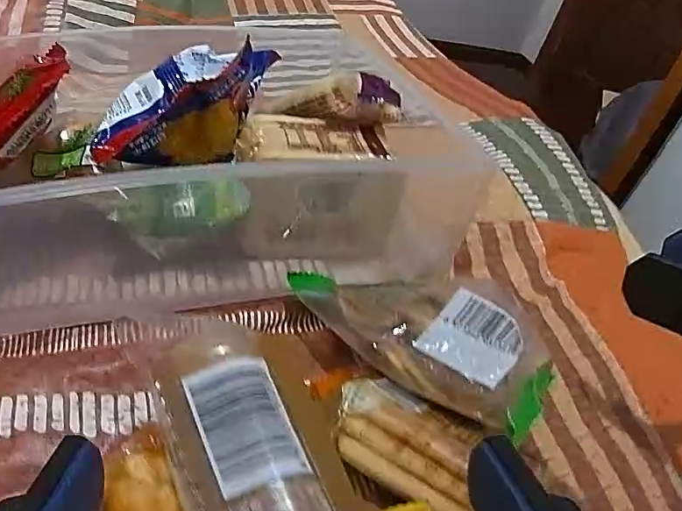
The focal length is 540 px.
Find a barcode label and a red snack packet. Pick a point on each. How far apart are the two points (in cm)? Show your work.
Barcode label: at (235, 403), depth ≈ 12.0 cm
Red snack packet: at (2, 126), depth ≈ 17.7 cm
Gap in the image plane ≈ 13.2 cm
Depth gap = 17.7 - 12.0 = 5.7 cm
Straight-line distance = √(gap in the image plane² + depth gap²) = √(13.2² + 5.7²) = 14.4 cm
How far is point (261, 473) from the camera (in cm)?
11.0
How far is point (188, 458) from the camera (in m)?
0.116
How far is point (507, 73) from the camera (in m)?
2.086
